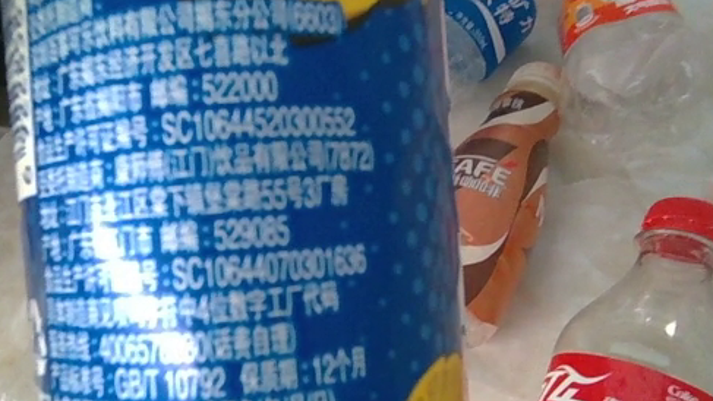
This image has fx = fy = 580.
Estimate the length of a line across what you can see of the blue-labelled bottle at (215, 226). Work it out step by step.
Physical size ≈ 5.0 cm
Opposite edges: (25, 242), (454, 208)
Apparent size = sqrt((454 - 25)^2 + (242 - 208)^2) = 430 px
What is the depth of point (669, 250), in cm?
22.7
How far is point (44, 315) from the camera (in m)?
0.06
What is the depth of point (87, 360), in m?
0.06
